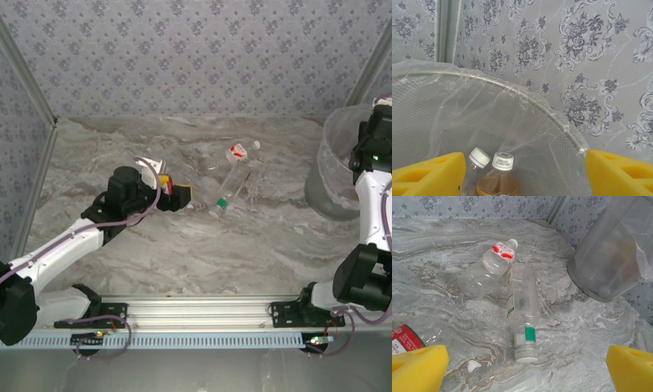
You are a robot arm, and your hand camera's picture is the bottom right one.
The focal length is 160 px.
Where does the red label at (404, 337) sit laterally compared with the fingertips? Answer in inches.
Roughly 6.0 in to the left for the red label at (404, 337).

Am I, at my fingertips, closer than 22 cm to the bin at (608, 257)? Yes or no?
No.

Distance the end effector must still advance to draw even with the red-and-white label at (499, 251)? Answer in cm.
I'd say 31.5 cm.

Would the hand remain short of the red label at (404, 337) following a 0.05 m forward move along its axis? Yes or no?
Yes.

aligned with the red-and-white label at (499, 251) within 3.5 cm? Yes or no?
No.

